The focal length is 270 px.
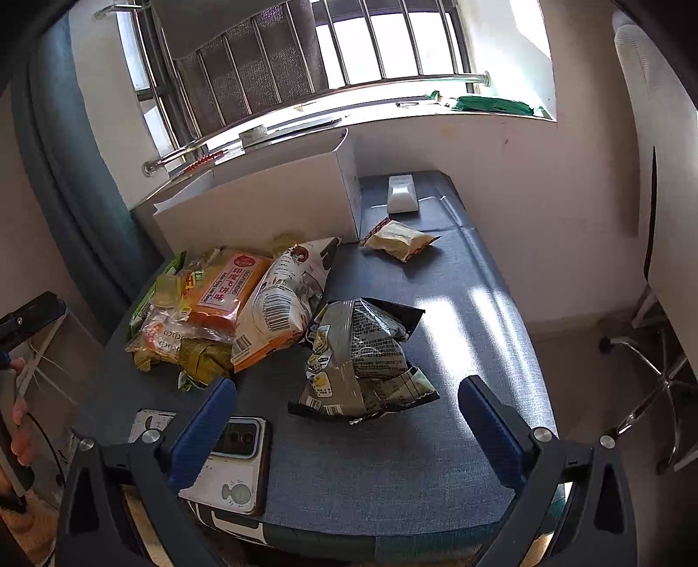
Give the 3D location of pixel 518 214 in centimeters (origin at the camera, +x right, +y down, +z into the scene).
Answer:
(41.8, -20.7, 51.7)

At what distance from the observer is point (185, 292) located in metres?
0.260

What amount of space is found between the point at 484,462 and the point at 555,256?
709mm

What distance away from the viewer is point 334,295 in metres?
0.272

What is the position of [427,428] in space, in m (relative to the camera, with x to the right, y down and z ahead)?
(0.056, 0.084, 0.158)

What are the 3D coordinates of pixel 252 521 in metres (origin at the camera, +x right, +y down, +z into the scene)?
(-0.061, 0.148, 0.128)

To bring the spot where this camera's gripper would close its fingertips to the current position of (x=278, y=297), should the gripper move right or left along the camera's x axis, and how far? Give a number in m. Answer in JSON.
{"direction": "left", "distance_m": 0.047}

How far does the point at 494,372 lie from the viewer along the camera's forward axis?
0.171 metres

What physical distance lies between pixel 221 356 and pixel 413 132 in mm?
509

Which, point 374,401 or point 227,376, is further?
point 227,376

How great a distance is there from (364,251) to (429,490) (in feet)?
0.844

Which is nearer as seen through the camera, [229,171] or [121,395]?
[121,395]

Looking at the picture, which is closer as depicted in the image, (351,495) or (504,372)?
(351,495)

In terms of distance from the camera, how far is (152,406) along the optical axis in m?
0.213

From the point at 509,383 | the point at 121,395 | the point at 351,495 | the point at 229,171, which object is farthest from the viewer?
the point at 229,171

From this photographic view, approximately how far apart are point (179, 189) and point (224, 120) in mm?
490

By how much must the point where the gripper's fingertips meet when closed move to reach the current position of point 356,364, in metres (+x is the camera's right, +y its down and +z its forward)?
(0.006, 0.000, 0.024)

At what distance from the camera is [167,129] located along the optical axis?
79.0 centimetres

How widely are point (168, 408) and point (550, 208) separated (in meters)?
0.803

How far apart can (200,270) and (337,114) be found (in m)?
0.858

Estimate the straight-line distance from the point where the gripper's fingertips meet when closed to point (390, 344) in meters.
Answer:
0.039

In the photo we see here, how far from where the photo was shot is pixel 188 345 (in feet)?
0.665

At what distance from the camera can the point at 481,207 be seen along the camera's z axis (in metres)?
0.527

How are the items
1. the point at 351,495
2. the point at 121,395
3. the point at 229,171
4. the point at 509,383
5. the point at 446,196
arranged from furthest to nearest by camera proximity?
1. the point at 229,171
2. the point at 446,196
3. the point at 121,395
4. the point at 509,383
5. the point at 351,495

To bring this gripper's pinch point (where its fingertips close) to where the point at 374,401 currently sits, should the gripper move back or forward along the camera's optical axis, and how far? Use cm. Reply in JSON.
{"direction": "forward", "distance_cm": 2.4}

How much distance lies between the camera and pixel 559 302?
26.82 inches

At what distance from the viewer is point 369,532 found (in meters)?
0.115
